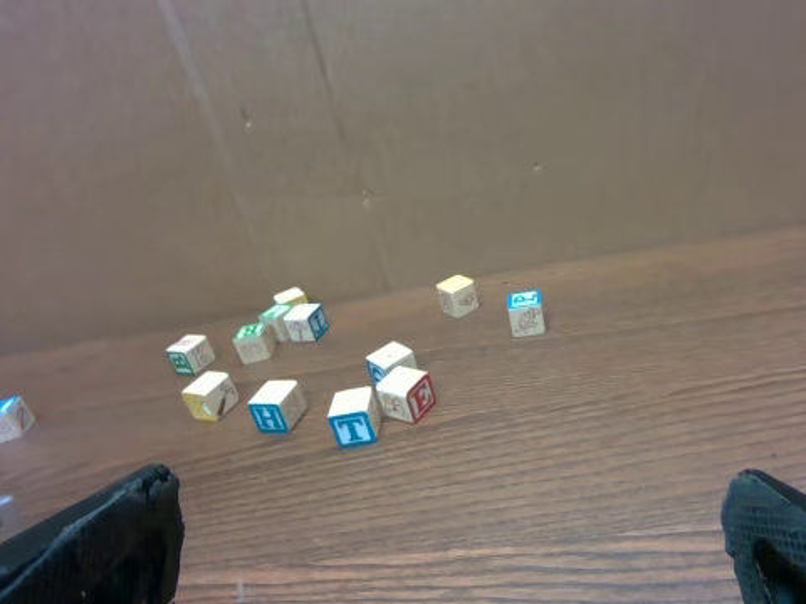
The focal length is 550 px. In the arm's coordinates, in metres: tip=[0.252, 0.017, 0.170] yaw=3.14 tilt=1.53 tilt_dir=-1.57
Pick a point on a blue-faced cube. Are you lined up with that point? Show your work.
Blue-faced cube: pixel (353, 411)
Spot straight below the gripper: below the picture
Offset right in the picture ≈ -0.116 m
Offset up in the picture ≈ 0.246 m
Picture right, in the arm's axes = (cos(yaw), sin(yaw)) = (cos(3.14), sin(3.14)) = (-1.000, 0.002)
Picture up, in the arm's axes = (-sin(yaw), cos(yaw)) = (-0.002, -1.000)
Move = offset right × picture right + offset up × picture up = -0.116 × (-1.000, 0.002) + 0.246 × (-0.002, -1.000) = (0.116, -0.246) m
New position = tip + move = (0.252, 0.017) + (0.116, -0.246) = (0.368, -0.229) m
Distance to move = √(0.116² + (-0.246)²) = 0.272 m
Lined up (within 0.02 m)? 0.272 ≥ 0.02, so no
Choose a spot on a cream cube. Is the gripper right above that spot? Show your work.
Cream cube: pixel (210, 395)
Spot straight below the gripper: below the picture
Offset right in the picture ≈ -0.259 m
Offset up in the picture ≈ 0.313 m
Picture right, in the arm's axes = (cos(yaw), sin(yaw)) = (cos(3.14), sin(3.14)) = (-1.000, 0.002)
Picture up, in the arm's axes = (-sin(yaw), cos(yaw)) = (-0.002, -1.000)
Move = offset right × picture right + offset up × picture up = -0.259 × (-1.000, 0.002) + 0.313 × (-0.002, -1.000) = (0.258, -0.314) m
New position = tip + move = (0.252, 0.017) + (0.258, -0.314) = (0.510, -0.297) m
Distance to move = √(0.258² + (-0.314)²) = 0.406 m
Lined up (within 0.02 m)? 0.406 ≥ 0.02, so no
